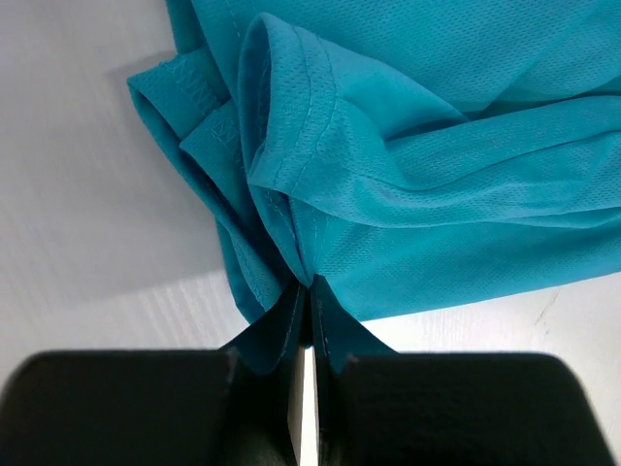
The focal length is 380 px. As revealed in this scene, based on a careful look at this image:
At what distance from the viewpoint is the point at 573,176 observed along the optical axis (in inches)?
5.71

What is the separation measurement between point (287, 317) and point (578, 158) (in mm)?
131

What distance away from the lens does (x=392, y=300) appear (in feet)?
0.577

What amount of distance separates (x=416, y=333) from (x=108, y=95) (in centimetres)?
18.0

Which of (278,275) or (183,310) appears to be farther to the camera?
(183,310)

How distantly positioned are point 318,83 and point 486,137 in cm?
7.2

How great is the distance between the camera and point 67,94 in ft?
0.415

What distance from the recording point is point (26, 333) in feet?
0.510

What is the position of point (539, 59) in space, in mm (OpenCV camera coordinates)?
(92, -70, 142)

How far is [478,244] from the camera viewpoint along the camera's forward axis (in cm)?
17.7

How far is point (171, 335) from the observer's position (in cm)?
17.1

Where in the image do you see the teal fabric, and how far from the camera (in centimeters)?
(408,175), 12.8 centimeters

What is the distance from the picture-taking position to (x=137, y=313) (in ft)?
0.536

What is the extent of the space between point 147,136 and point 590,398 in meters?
0.341

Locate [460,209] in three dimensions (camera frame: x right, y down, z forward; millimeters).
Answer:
(58, -12, 137)

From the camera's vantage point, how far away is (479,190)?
134 millimetres

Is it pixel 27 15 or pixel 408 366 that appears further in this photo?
pixel 27 15

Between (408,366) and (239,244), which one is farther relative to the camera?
(239,244)
